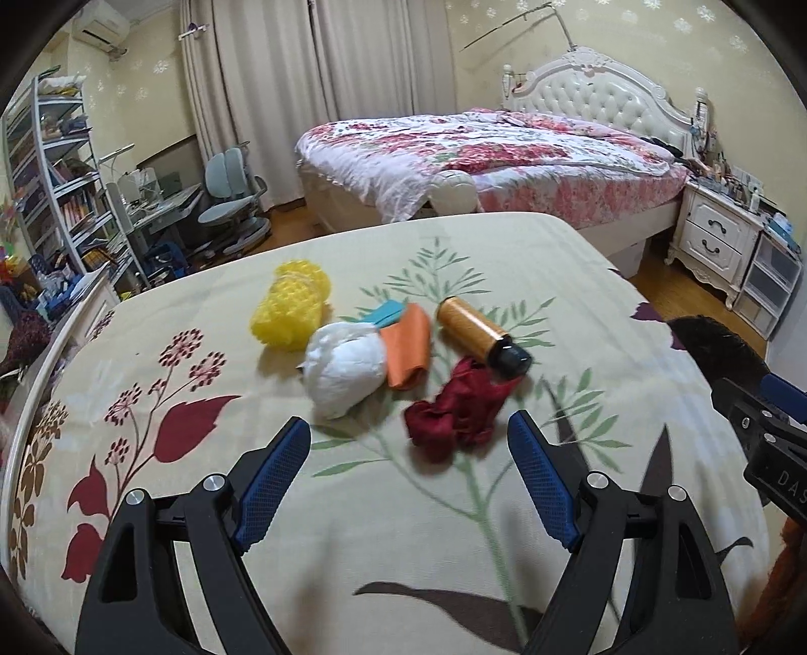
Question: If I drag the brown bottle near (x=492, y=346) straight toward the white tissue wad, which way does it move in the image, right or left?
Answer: left

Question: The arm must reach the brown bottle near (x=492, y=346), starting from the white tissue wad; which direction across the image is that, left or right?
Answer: right

